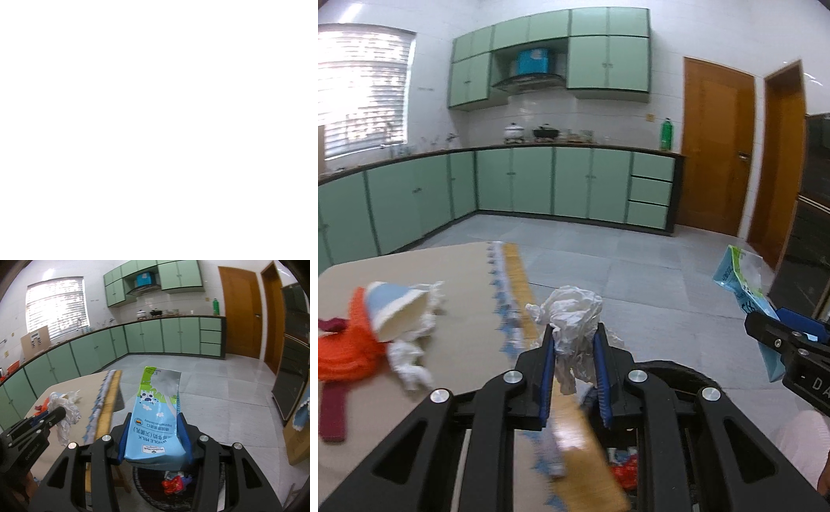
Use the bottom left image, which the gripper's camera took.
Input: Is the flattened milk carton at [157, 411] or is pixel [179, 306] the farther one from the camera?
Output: pixel [179, 306]
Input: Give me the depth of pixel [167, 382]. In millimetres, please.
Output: 145 millimetres
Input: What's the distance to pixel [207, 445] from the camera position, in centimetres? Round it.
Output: 7 centimetres
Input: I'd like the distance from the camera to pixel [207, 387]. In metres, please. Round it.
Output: 1.22 metres
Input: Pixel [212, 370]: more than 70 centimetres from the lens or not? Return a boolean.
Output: true
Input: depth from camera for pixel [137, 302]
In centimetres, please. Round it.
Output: 239 centimetres
